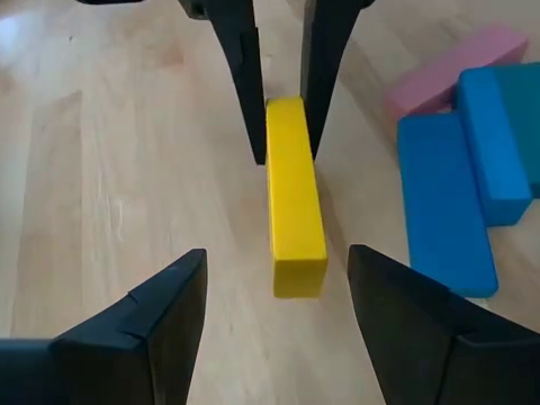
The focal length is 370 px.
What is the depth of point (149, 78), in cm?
29.3
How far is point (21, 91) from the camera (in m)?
0.34
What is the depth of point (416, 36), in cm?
23.1
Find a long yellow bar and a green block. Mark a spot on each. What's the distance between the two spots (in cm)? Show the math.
Long yellow bar: at (296, 215), depth ~ 10.6 cm
Green block: at (530, 95), depth ~ 17.0 cm
Gap in the image plane ~ 13.2 cm
Depth gap = 17.0 - 10.6 = 6.4 cm
Total distance = sqrt(gap in the image plane**2 + depth gap**2) = sqrt(13.2**2 + 6.4**2) = 14.7 cm
